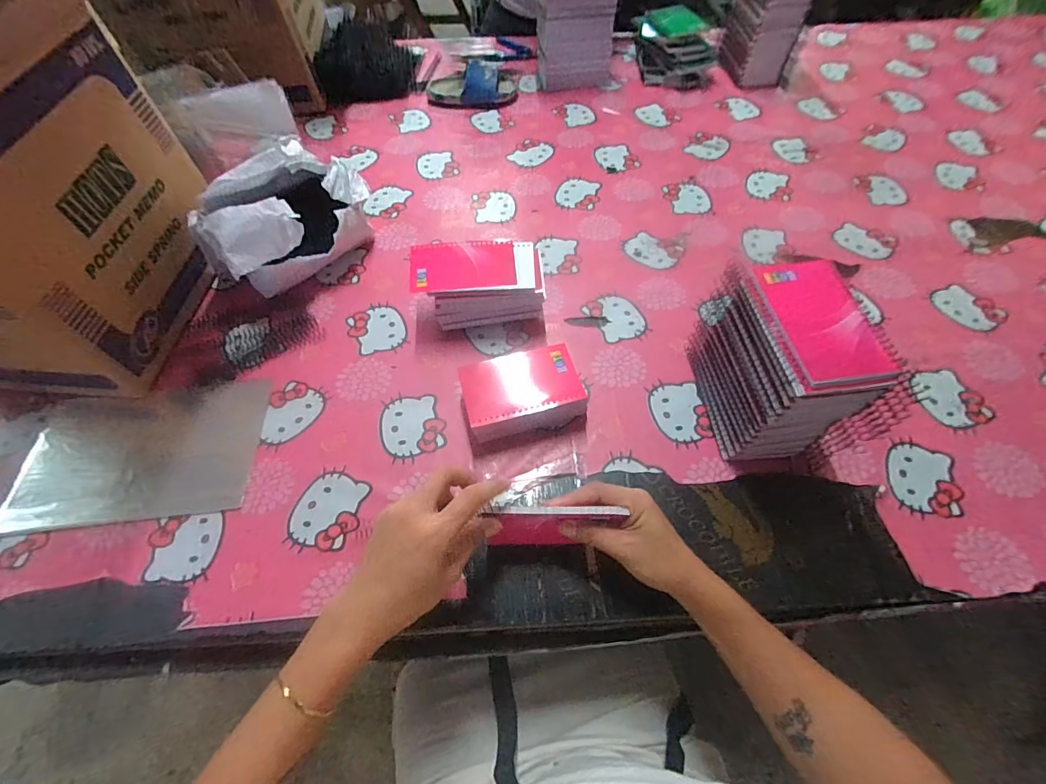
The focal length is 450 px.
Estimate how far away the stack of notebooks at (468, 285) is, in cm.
58.5
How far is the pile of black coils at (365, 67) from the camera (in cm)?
90.6
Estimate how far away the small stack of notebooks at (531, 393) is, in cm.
51.0
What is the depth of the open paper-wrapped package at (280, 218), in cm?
62.1
